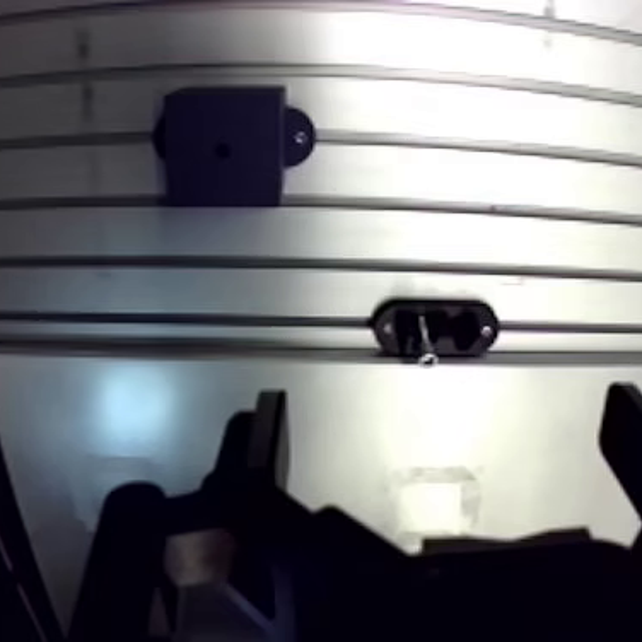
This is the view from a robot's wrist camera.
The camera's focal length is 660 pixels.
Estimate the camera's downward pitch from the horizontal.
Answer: ~67 deg.
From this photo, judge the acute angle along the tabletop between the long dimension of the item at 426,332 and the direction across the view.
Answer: ~1 deg.
